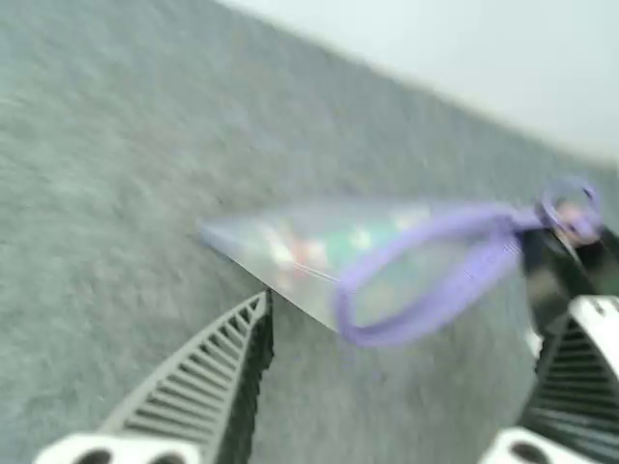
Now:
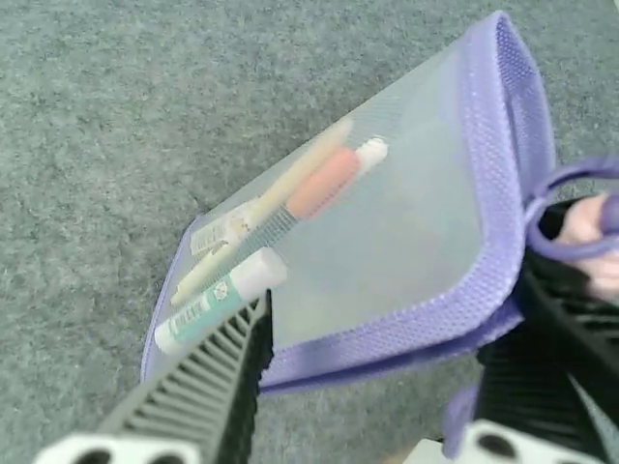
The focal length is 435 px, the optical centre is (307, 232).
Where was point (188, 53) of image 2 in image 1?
[304, 177]
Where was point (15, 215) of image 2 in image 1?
[153, 251]
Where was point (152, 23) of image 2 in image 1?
[287, 150]
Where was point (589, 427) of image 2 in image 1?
on the gripper
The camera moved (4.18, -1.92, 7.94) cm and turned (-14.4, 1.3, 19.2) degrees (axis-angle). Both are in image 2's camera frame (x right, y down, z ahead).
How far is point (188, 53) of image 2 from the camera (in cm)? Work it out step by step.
Match in image 1: (304, 177)
Lens distortion: small
Corrected for the turn = (304, 177) rotated by (14.4, -1.3, -19.2) degrees = (256, 68)
Parallax in x = 256 - 188 = 68 px
Pixels from centre = 256 - 307 = -51 px
Depth = (focal length * move right - pixels from centre * move ahead) / parallax = (435 * 4.18 - (-51) * 7.94) / 68 = (1818.3 - (-404.94)) / 68 = 2223.24 / 68 = 32.7 cm
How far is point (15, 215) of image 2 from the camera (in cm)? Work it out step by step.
Match in image 1: (153, 251)
Lens distortion: small
Corrected for the turn = (153, 251) rotated by (14.4, -1.3, -19.2) degrees = (138, 195)
Parallax in x = 138 - 15 = 123 px
Pixels from centre = 138 - 307 = -169 px
Depth = (focal length * move right - pixels from centre * move ahead) / parallax = (435 * 4.18 - (-169) * 7.94) / 123 = (1818.3 - (-1341.86)) / 123 = 3160.16 / 123 = 25.7 cm
